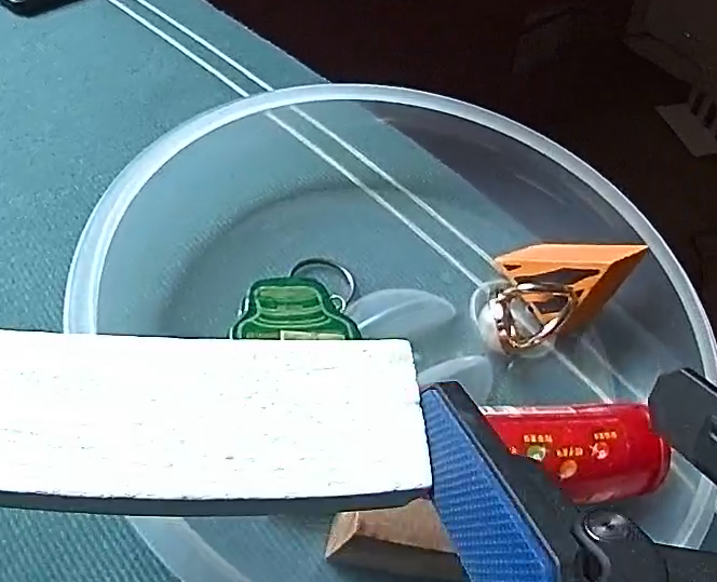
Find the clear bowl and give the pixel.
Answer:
(381, 107)

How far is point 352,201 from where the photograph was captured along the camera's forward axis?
27.3cm

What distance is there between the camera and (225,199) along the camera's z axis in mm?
248

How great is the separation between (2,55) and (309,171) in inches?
6.76

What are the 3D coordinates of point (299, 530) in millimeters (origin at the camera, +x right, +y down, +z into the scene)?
(-14, 69, 182)

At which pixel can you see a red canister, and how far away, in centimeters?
(586, 447), 18.7 centimeters

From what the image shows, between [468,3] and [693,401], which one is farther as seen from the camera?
[468,3]

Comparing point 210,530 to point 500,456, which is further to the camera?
point 210,530

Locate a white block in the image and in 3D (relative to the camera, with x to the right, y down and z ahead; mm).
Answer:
(165, 425), at (-30, 22, 103)

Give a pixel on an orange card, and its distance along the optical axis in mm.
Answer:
(576,280), 234 mm

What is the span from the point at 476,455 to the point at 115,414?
0.057 meters

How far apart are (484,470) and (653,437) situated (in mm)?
125

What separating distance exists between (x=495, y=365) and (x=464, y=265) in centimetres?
4.7

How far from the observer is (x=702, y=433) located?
5.91 inches

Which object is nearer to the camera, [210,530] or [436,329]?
[210,530]

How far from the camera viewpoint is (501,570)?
89mm

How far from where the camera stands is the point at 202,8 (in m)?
0.353

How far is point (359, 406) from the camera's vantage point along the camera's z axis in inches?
4.54

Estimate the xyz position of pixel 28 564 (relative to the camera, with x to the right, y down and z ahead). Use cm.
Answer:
(-8.3, 7.7, 15.3)

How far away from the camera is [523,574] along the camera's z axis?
82 mm

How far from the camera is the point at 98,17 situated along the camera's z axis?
326 millimetres

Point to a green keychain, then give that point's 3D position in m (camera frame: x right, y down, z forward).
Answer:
(289, 312), at (-0.021, 0.007, 0.204)
